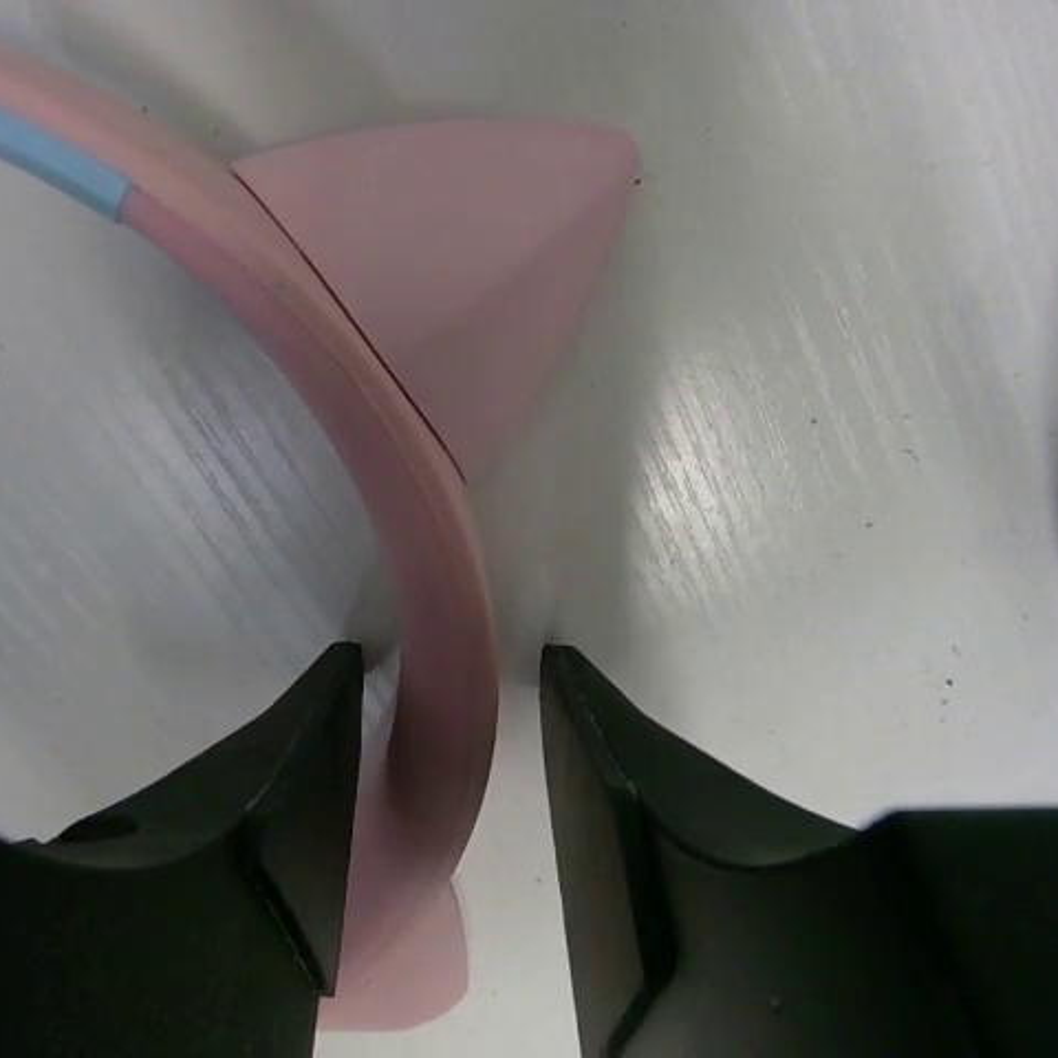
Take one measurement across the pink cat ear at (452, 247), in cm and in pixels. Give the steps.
Real span ≈ 4.1 cm
Opposite edges: (355, 320), (609, 130)
Span in pixels = √((609 − 355)² + (320 − 130)²) = 317 px
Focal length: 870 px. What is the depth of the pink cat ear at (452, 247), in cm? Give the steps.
Distance = focal length × real span ÷ span in pixels = 870 × 4.1 ÷ 317 = 11.3 cm
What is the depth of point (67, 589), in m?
0.146
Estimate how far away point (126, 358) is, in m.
0.128
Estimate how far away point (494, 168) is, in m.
0.111
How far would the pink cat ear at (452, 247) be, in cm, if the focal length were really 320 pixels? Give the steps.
Distance = focal length × real span ÷ span in pixels = 320 × 4.1 ÷ 317 = 4.1 cm
